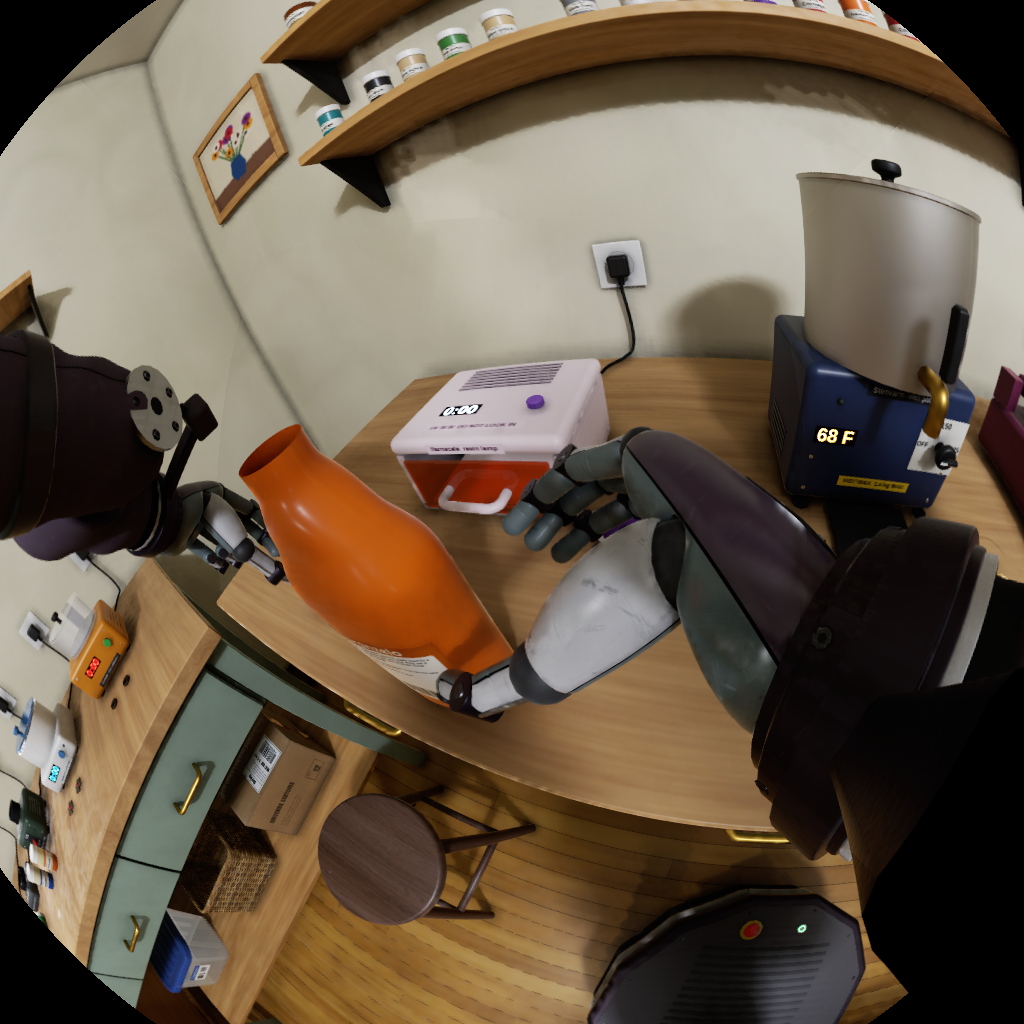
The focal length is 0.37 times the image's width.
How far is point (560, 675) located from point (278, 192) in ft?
3.716

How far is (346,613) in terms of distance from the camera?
0.514 ft

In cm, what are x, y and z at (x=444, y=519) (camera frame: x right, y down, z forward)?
(-8.0, 0.9, 44.0)

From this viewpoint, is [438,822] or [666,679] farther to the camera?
[438,822]

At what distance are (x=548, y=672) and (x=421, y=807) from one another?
3.929ft

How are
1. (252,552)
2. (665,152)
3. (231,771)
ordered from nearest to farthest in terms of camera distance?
(252,552)
(665,152)
(231,771)

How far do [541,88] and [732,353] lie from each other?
1.900 ft

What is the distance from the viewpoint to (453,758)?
985 mm

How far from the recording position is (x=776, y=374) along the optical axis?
326 millimetres

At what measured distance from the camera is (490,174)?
472 mm

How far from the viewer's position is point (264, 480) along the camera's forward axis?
12.3 cm

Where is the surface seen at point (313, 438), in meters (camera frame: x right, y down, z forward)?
(-0.761, -0.282, 1.286)

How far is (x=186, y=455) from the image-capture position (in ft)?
0.590

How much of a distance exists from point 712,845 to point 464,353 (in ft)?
4.537

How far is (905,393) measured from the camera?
17.7 cm

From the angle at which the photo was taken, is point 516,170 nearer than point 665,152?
No

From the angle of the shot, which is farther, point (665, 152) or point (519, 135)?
point (519, 135)

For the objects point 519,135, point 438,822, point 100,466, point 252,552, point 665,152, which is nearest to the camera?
point 100,466

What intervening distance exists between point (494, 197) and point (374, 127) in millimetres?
255

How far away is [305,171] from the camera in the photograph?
20.25 inches

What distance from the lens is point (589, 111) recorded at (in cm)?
33.7

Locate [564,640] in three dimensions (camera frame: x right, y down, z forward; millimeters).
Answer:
(13, 32, 90)
